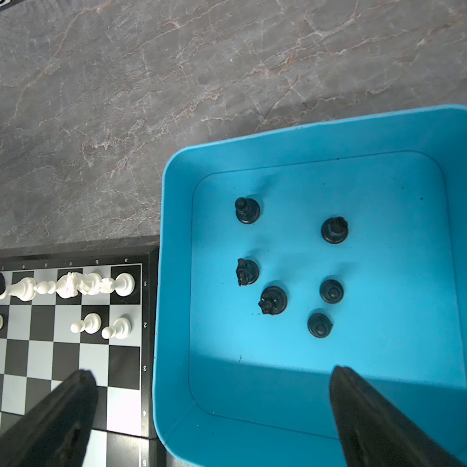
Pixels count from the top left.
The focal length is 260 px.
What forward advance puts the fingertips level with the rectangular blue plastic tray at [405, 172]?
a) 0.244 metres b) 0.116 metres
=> b)
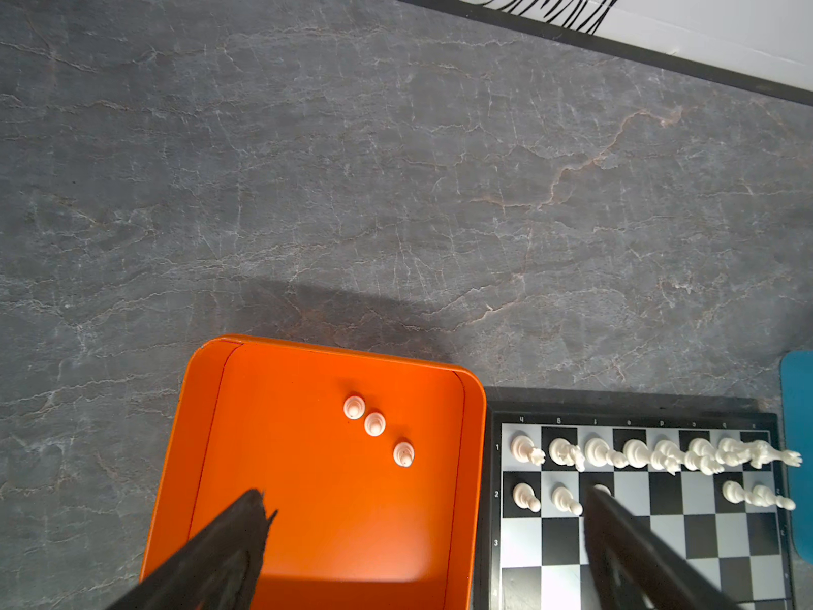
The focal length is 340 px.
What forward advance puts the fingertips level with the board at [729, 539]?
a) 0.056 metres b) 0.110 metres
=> b)
